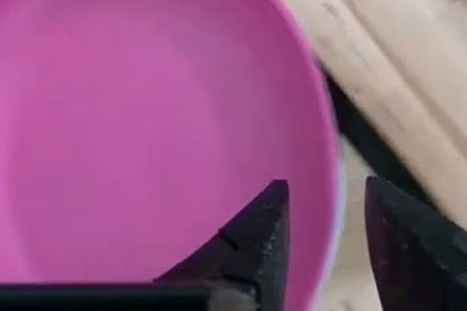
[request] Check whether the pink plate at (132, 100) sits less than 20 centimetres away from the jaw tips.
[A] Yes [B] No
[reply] [A] Yes
